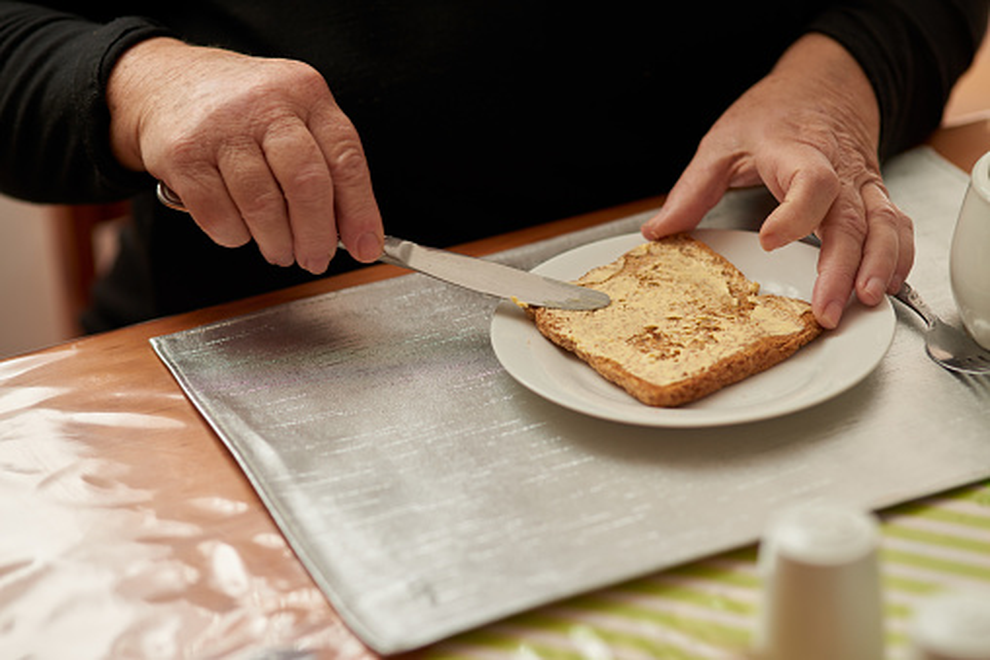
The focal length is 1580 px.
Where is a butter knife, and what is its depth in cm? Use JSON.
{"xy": [472, 271], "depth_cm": 76.6}
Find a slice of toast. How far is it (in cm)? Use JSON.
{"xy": [681, 324], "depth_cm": 73.2}
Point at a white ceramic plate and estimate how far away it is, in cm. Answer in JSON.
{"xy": [729, 402], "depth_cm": 69.1}
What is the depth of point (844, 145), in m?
0.828
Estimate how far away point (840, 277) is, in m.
0.735
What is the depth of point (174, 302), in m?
0.987
